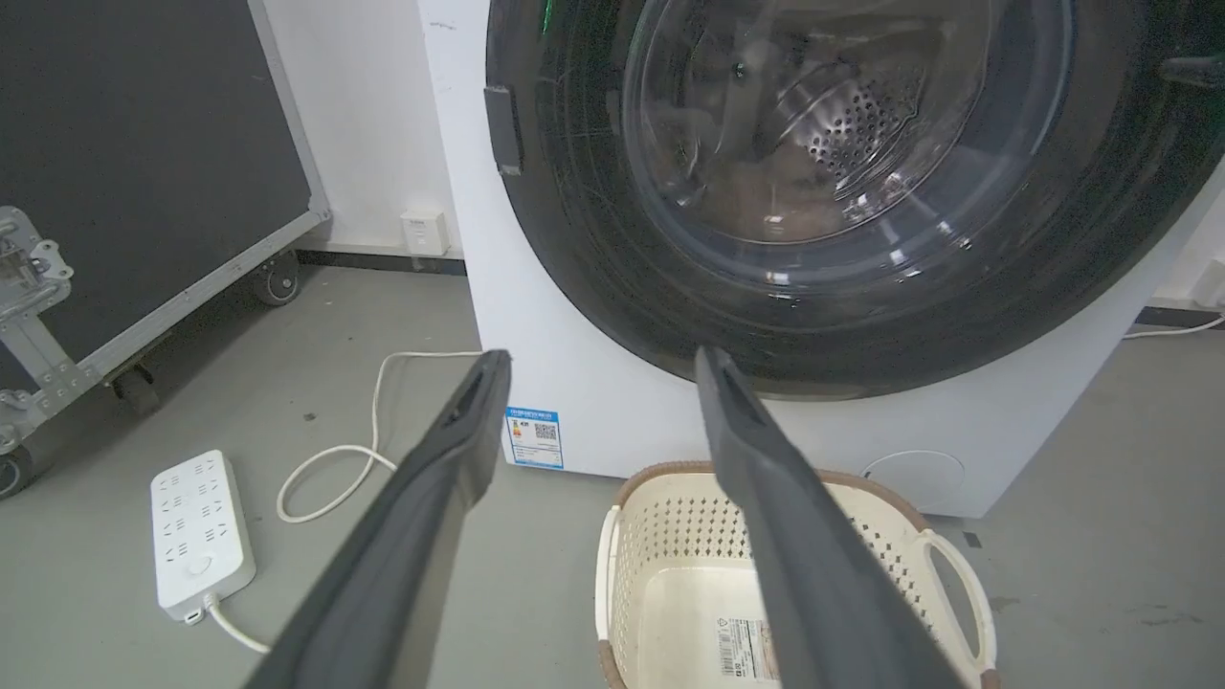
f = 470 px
the white power strip at 202,546 span across = 4.3 inches.
the white power strip at 202,546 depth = 21.6 inches.
